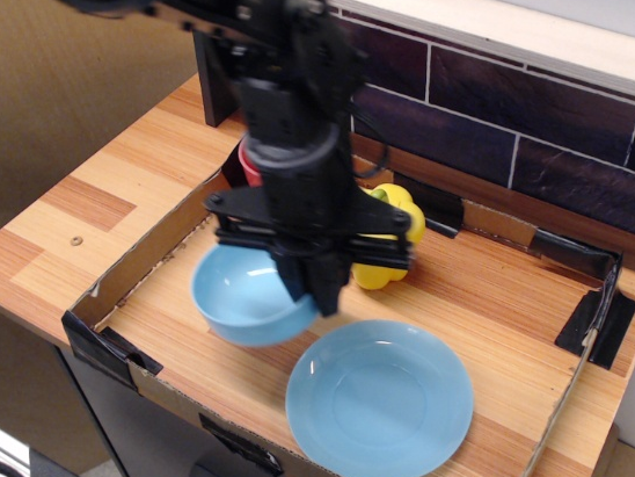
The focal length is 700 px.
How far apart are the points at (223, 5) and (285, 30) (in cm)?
3.2
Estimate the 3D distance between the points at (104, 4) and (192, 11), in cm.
3.4
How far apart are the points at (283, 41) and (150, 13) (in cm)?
4.7
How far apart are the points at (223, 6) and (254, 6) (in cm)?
1.2
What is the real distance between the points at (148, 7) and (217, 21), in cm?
2.0
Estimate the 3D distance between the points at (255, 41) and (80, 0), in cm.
7.1
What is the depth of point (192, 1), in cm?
20.9
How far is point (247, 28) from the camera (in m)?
0.228
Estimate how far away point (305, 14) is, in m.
0.255
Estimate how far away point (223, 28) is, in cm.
22.4
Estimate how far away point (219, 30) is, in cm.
23.5
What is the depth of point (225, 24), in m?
0.217
